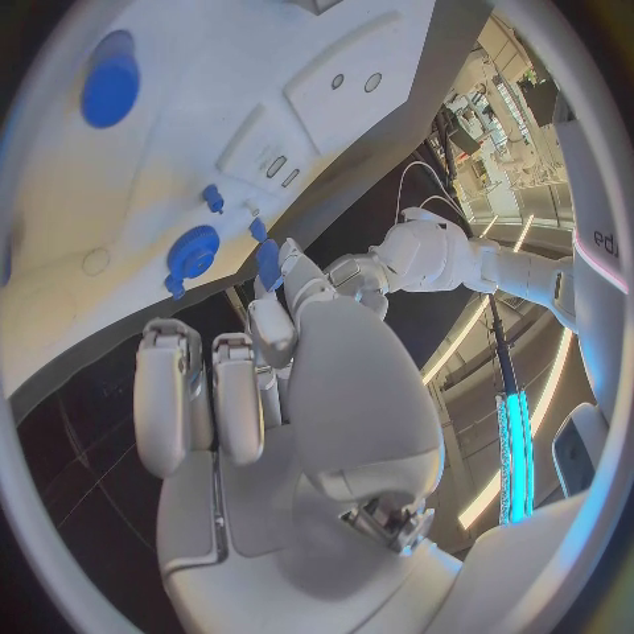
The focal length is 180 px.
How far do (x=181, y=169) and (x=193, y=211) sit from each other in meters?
0.044

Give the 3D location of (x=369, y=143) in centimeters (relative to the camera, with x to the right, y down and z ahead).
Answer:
(9.6, -23.2, 23.6)

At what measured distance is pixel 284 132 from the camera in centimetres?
11.8

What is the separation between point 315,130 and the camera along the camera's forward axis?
5.30 inches

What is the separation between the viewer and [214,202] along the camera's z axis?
121 mm

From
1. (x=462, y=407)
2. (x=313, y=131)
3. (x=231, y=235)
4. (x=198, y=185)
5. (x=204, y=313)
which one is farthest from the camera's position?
(x=462, y=407)

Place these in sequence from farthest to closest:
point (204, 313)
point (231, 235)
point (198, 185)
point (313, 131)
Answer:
point (204, 313) > point (231, 235) > point (313, 131) > point (198, 185)

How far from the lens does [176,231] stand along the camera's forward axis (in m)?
0.125

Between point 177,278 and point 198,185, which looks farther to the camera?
point 177,278

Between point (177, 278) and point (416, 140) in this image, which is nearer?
point (177, 278)

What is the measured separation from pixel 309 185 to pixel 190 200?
0.187m

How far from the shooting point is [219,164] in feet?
0.343

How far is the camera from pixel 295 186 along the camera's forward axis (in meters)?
0.210

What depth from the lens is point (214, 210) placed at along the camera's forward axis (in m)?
0.124

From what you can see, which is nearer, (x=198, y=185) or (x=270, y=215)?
(x=198, y=185)

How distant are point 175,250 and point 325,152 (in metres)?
0.191

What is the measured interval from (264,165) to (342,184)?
0.259 m

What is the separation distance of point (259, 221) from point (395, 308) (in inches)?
44.87

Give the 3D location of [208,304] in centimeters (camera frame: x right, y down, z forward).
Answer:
(-49.2, -4.7, 76.5)

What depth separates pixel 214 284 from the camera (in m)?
0.297

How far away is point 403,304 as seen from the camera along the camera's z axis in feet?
3.789

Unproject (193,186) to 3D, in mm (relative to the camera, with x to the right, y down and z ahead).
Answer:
(-90, -79, 104)

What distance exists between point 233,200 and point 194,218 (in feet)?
0.138
